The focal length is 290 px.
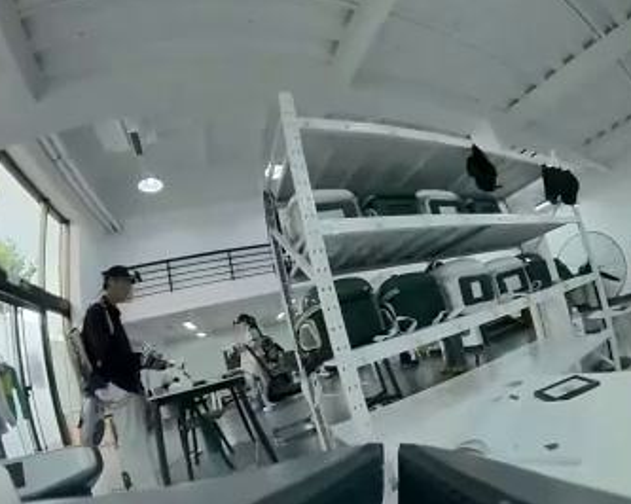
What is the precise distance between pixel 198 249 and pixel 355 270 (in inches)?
218.74

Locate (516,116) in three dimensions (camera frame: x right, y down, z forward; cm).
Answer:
(204.0, -156.7, 250.7)

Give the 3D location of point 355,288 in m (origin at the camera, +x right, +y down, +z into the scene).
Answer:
(0.147, 0.138, 1.067)

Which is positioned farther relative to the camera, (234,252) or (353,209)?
(234,252)

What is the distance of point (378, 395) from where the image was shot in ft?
9.740

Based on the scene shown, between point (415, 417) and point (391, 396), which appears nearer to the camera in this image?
point (415, 417)

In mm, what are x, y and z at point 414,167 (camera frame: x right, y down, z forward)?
(504, -463, 1455)

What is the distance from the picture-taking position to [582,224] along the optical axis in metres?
1.469

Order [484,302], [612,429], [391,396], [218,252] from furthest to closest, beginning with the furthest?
[218,252], [391,396], [484,302], [612,429]

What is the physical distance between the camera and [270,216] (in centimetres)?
152.9

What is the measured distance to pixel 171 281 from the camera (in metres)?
6.093

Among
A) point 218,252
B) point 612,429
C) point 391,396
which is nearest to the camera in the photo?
point 612,429

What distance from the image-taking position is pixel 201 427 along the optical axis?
2.192m

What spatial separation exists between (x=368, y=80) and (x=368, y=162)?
1.100 meters

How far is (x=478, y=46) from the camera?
5.804ft

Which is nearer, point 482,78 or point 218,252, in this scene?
point 482,78

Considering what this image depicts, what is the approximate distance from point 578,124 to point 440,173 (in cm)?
295.4

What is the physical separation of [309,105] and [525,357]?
2.201 m

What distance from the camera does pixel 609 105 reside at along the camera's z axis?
2144 mm

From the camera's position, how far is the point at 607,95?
79.48 inches

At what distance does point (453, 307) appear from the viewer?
1.142m

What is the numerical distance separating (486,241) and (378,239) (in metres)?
0.863

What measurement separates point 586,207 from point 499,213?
4391 mm
